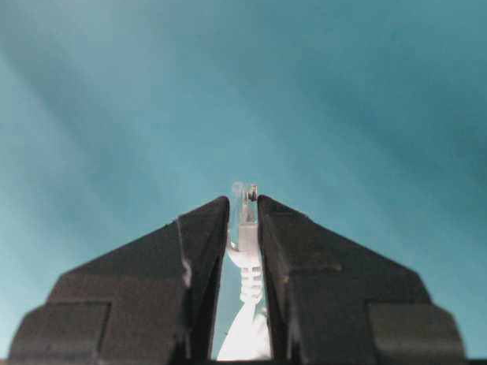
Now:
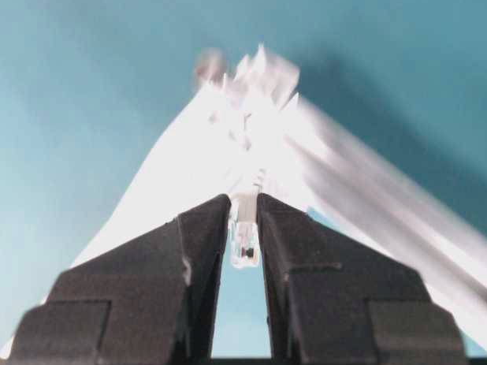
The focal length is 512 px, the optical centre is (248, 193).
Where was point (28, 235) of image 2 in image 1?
out of view
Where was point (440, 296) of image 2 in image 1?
out of view
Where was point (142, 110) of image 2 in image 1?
hidden
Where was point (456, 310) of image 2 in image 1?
out of view
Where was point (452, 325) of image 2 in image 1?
on the gripper
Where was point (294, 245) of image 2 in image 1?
on the gripper
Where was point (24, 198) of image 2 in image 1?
out of view
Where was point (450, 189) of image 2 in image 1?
out of view
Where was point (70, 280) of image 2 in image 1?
on the gripper
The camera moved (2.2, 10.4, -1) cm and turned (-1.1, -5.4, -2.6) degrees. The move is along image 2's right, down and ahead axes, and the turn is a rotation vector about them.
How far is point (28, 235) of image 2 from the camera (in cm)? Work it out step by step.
Same point in image 1: out of view, so can't triangulate
Depth ~ 26.3 cm
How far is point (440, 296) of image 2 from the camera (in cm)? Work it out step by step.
Same point in image 1: out of view, so can't triangulate
Depth ~ 21.1 cm
